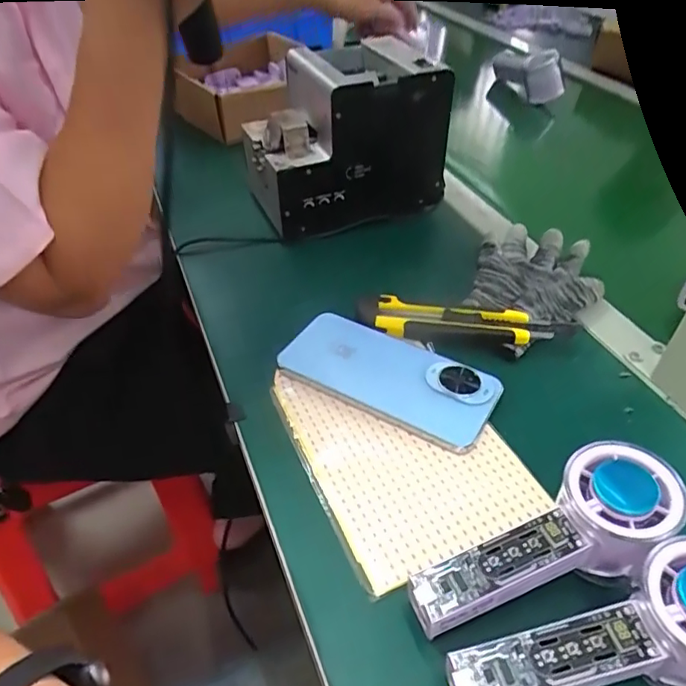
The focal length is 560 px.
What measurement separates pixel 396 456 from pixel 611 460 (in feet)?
0.424

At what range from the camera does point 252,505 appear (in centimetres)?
95.3

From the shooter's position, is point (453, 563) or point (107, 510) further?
point (107, 510)

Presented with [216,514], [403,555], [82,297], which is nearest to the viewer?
[403,555]

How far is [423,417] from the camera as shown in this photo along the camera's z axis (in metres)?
0.390

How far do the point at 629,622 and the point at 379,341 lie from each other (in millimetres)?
250

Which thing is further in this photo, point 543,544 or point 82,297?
point 82,297

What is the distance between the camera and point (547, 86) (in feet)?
2.853

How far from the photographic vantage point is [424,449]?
1.219 ft

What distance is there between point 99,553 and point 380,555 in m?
1.098

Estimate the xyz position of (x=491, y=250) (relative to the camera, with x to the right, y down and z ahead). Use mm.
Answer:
(143, -89, 535)

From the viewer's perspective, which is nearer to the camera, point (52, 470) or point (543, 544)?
point (543, 544)

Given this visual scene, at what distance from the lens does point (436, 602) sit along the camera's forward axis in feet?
0.895

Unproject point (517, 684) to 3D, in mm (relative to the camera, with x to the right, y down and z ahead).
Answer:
(77, 150, 245)

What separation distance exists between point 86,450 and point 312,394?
40.4 cm

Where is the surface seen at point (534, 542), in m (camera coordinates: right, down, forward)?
(0.099, 0.104, 0.289)

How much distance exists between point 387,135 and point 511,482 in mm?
349

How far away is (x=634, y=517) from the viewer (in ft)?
0.919

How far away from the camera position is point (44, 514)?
3.826ft

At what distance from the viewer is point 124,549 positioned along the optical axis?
3.973ft

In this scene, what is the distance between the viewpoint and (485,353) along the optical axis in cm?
44.0

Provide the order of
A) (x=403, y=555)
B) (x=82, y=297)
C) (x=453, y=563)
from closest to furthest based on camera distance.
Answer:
(x=453, y=563), (x=403, y=555), (x=82, y=297)

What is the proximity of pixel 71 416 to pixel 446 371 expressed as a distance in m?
0.463
